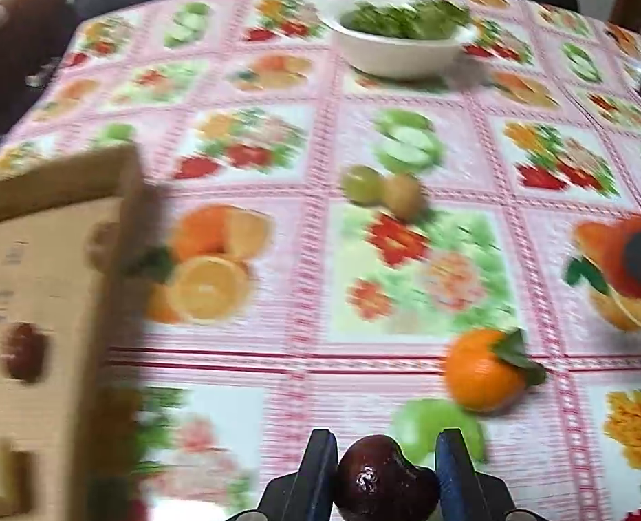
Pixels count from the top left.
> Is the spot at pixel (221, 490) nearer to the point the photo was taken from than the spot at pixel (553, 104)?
yes
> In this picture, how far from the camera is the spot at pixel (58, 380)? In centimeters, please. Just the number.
17.7
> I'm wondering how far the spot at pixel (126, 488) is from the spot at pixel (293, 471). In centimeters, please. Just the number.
7.3
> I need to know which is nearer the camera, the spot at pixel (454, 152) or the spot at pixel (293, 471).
spot at pixel (293, 471)
